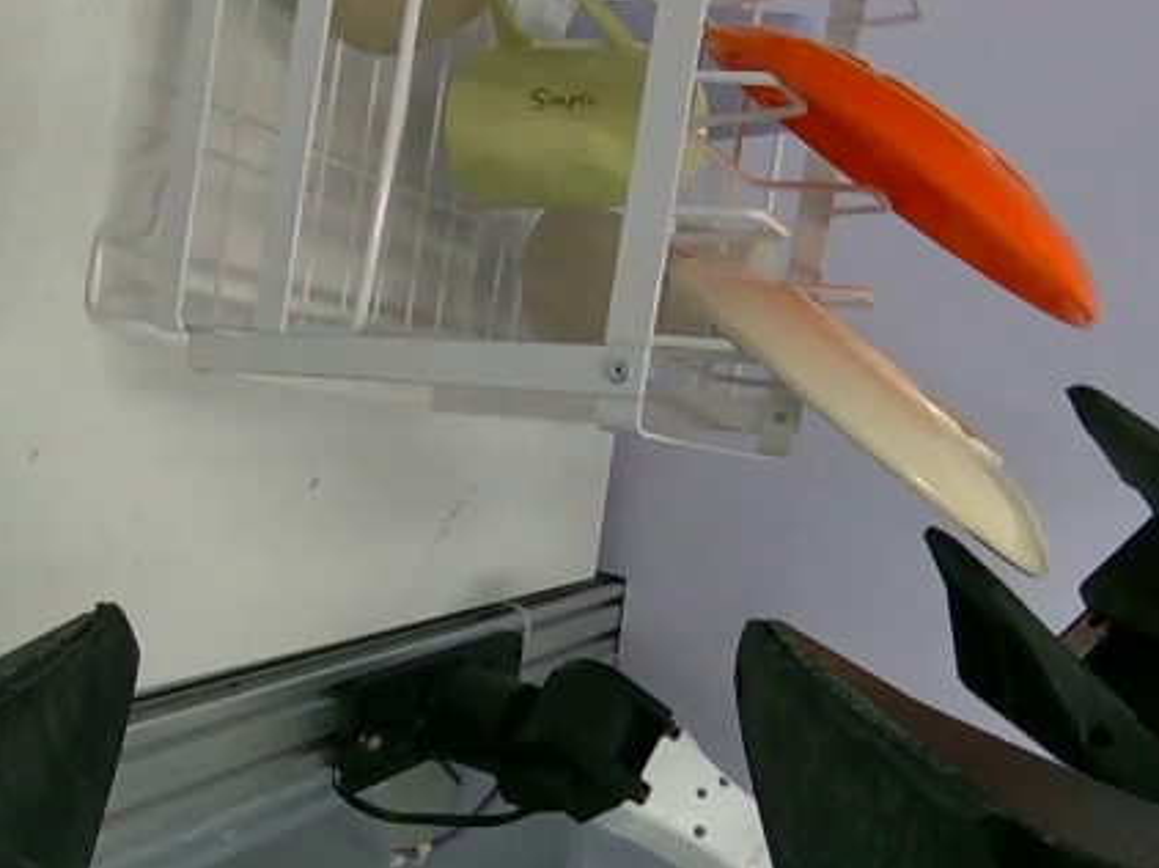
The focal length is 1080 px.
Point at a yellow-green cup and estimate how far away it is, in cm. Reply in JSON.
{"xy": [542, 113], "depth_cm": 51.0}
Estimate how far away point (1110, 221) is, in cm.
73.7
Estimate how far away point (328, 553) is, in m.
0.60
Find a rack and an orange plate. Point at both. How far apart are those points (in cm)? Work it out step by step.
Rack: pixel (292, 226), depth ≈ 37.0 cm
Orange plate: pixel (866, 122), depth ≈ 29.6 cm
Gap in the image plane ≈ 17.1 cm
Depth gap = 37.0 - 29.6 = 7.4 cm
Total distance = sqrt(gap in the image plane^2 + depth gap^2) = sqrt(17.1^2 + 7.4^2) = 18.6 cm
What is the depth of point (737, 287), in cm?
31.2
